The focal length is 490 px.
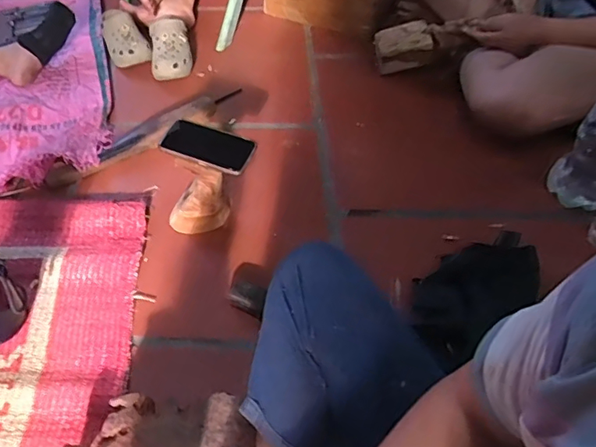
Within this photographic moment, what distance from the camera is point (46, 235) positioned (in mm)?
841

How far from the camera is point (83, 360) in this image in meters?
0.719

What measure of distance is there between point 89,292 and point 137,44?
2.087 ft

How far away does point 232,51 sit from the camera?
1.223 meters

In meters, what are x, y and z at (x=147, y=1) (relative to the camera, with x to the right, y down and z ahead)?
(-0.372, -0.553, 1.146)

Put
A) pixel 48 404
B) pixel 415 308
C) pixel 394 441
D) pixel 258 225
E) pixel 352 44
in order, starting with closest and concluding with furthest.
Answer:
pixel 394 441, pixel 48 404, pixel 415 308, pixel 258 225, pixel 352 44

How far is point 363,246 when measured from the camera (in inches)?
36.25

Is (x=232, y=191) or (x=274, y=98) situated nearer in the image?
(x=232, y=191)

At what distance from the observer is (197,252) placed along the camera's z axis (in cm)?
85.4

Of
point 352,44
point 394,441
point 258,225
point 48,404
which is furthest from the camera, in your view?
point 352,44

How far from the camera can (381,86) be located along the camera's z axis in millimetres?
1178

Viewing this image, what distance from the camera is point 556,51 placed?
3.483 ft

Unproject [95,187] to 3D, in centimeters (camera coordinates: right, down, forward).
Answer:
(-40.7, -7.1, 93.1)

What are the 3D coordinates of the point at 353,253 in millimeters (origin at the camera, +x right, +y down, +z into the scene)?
(92, 51, 916)

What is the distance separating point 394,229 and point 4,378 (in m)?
0.694

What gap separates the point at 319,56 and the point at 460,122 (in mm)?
364

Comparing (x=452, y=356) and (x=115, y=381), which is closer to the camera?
(x=115, y=381)

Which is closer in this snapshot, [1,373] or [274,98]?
[1,373]

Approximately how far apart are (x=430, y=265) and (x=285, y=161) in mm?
343

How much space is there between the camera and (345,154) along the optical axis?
1106mm

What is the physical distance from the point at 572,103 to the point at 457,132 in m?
0.198

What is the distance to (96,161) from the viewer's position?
91.8 cm

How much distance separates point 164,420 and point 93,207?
436mm
